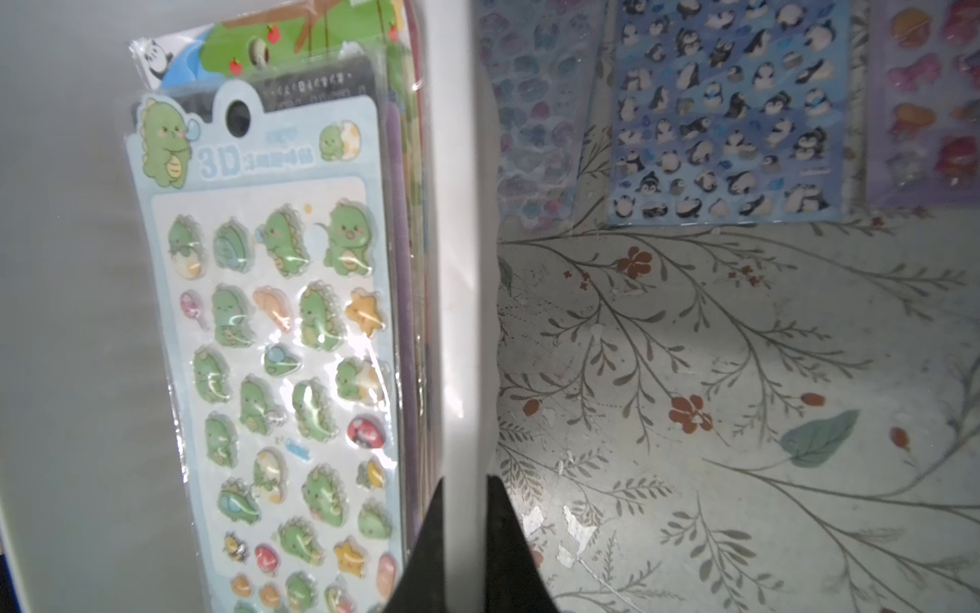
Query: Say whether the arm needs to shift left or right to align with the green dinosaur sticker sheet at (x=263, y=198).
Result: Left
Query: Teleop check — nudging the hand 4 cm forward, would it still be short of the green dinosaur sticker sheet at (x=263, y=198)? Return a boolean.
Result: True
